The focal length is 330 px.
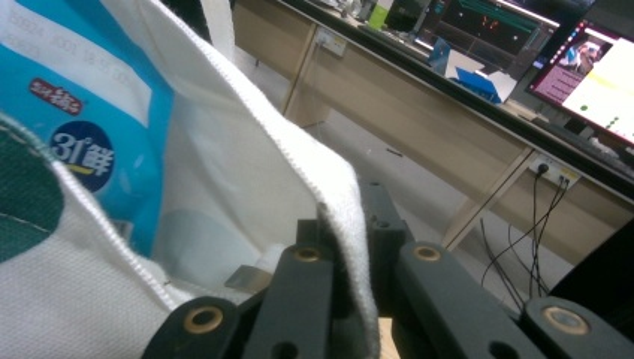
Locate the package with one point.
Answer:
(81, 126)

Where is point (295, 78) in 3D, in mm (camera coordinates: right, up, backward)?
(-121, 577, -1862)

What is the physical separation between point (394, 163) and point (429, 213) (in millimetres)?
510

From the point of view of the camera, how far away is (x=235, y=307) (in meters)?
0.059

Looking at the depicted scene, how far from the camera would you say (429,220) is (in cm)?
201.7

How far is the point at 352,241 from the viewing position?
0.253ft

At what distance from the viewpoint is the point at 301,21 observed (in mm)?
1708

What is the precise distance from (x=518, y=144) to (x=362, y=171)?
3.077 ft

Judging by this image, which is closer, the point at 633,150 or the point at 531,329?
the point at 531,329

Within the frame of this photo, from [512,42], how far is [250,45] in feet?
4.711

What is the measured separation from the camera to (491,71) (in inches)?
61.21

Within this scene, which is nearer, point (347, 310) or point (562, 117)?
point (347, 310)

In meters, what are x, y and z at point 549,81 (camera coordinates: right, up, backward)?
(1.170, 0.491, -1.619)

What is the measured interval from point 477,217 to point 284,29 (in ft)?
4.676

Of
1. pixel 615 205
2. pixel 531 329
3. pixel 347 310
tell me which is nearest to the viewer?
pixel 531 329

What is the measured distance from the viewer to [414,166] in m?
2.545

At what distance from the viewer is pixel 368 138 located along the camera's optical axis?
2.610 metres

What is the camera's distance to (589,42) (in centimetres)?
149.4
